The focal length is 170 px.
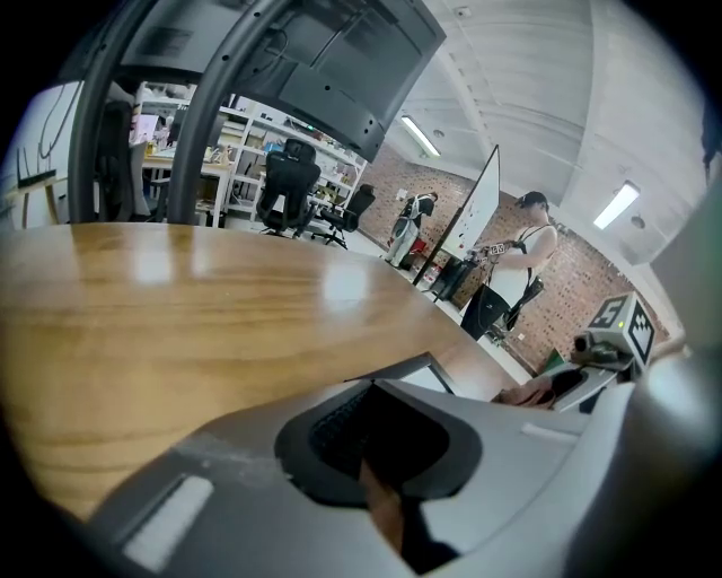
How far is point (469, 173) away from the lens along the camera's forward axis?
2747 mm

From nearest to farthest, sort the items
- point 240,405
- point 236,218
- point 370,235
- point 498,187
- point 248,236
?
point 240,405, point 248,236, point 498,187, point 236,218, point 370,235

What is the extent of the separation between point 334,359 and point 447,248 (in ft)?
4.25

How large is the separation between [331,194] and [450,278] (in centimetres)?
273.2

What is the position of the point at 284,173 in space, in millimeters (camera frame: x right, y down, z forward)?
(-753, -1101, 1276)

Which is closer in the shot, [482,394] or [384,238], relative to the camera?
[482,394]

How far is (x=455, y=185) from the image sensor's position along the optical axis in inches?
119.02

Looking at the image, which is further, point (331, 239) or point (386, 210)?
point (386, 210)

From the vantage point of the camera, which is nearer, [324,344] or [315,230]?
[324,344]

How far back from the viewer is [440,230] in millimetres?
3374

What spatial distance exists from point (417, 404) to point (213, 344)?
0.14 meters

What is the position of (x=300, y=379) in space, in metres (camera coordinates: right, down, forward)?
(-0.048, 0.062, 0.110)

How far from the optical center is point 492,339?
2.69 meters

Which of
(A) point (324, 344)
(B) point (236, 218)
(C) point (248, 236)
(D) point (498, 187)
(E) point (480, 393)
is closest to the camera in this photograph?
(A) point (324, 344)

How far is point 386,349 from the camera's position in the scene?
178mm

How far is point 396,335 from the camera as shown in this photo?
0.21m

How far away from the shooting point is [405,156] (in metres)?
3.55

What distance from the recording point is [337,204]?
116.40 inches

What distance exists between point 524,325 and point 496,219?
6.500 feet

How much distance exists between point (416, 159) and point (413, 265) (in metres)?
2.70

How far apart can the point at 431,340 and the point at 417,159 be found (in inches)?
189.57

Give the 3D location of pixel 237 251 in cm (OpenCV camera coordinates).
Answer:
(-17.9, -5.9, 19.8)

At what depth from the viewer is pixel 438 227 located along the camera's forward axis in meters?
3.41
